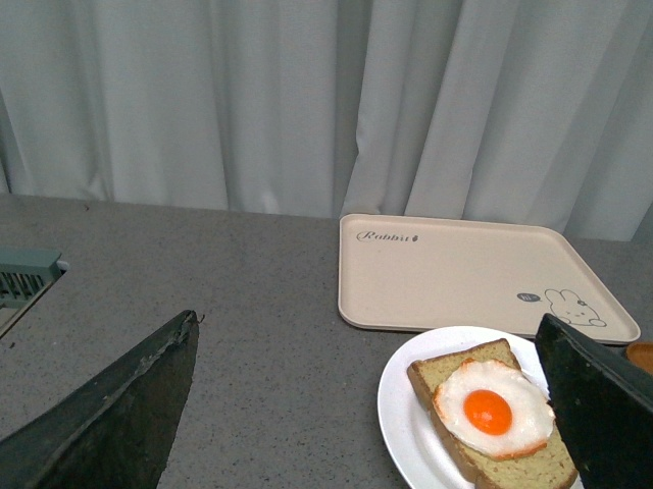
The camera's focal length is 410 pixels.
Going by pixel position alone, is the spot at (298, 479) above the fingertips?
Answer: No.
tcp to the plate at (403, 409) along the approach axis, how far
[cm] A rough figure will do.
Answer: Around 17 cm to go.
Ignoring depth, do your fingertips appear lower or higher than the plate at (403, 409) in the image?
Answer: The fingertips are higher in the image.
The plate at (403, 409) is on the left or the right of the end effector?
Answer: Right!
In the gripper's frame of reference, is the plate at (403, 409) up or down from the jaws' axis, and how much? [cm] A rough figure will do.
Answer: You'd move 25 cm down.
